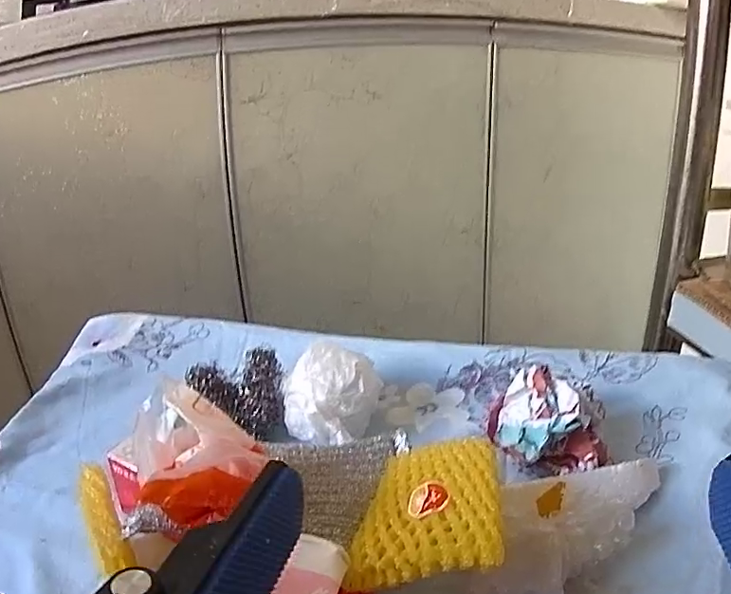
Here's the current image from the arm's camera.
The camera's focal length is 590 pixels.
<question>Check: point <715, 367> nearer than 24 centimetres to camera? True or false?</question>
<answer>False.</answer>
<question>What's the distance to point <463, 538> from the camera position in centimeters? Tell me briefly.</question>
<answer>The z-distance from the camera to point <463, 538> is 19.5 centimetres.</answer>
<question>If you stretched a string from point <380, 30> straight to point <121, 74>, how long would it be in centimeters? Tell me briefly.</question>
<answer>Going straight from point <380, 30> to point <121, 74> covers 36.8 centimetres.</answer>
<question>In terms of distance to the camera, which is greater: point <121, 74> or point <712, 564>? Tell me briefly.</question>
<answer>Out of point <121, 74> and point <712, 564>, the one further from the camera is point <121, 74>.</answer>
